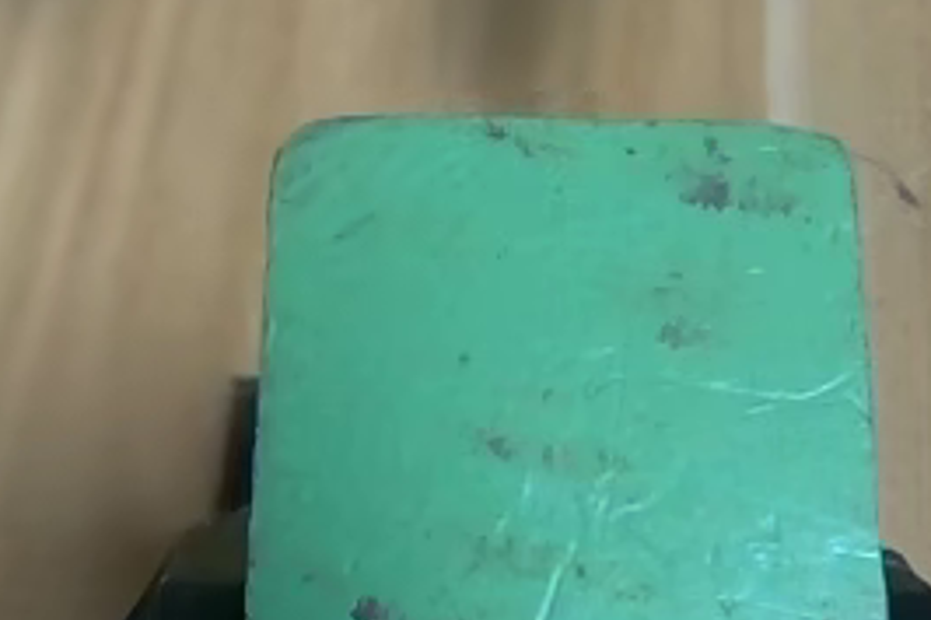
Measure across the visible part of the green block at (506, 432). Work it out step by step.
True size: about 4.0 cm
Opposite edges: (260, 432), (869, 432)
Size in the image = 869 - 260 = 609 px
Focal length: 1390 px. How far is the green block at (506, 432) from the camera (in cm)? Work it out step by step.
Distance = focal length * true size / size in the image = 1390 * 4.0 / 609 = 9.1 cm
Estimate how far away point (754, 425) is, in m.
0.091
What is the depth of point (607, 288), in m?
0.094
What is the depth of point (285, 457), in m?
0.090
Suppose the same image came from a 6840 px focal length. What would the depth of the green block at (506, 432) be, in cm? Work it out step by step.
Distance = focal length * true size / size in the image = 6840 * 4.0 / 609 = 44.9 cm
